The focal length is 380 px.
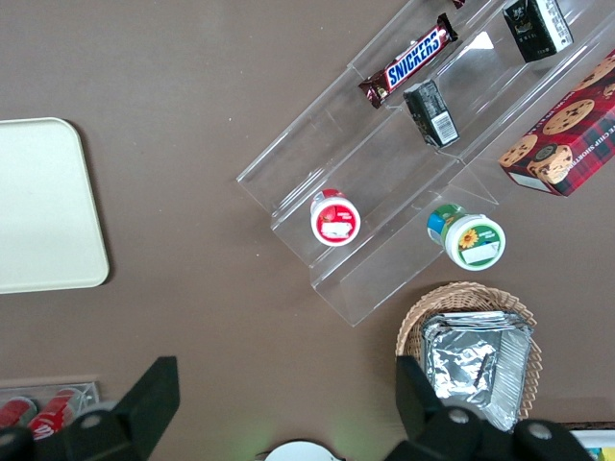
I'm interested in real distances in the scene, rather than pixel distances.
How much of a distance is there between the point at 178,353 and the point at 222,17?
523 mm

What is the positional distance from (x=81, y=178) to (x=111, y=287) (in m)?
0.174

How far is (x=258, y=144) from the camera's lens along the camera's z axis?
0.544 meters

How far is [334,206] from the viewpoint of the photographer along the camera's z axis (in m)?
0.390

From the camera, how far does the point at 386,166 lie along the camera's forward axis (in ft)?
1.851

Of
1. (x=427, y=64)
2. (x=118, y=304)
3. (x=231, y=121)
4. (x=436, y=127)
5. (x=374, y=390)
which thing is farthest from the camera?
(x=374, y=390)

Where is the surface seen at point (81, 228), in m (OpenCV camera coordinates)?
(-0.343, 0.001, 0.567)

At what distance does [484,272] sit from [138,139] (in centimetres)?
56.1

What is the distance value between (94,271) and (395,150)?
489 millimetres

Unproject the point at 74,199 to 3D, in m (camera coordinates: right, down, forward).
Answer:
(-0.345, -0.041, 0.555)

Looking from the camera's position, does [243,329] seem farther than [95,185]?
Yes

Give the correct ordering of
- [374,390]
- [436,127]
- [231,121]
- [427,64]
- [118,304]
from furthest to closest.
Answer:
[374,390] > [118,304] > [231,121] > [427,64] > [436,127]

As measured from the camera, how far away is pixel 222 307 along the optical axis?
2.014 feet

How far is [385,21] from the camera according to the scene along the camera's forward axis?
1.670 feet

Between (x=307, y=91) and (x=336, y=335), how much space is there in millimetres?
388

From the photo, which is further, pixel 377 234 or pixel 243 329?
pixel 243 329

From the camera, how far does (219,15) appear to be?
1.630ft

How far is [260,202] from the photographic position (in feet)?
1.861

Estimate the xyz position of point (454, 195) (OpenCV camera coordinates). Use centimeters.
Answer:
(19.8, -4.5, 53.7)

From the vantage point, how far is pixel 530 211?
592mm

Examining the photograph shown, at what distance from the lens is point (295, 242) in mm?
564

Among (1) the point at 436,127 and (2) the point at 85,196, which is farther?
(2) the point at 85,196

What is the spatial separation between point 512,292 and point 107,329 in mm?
663
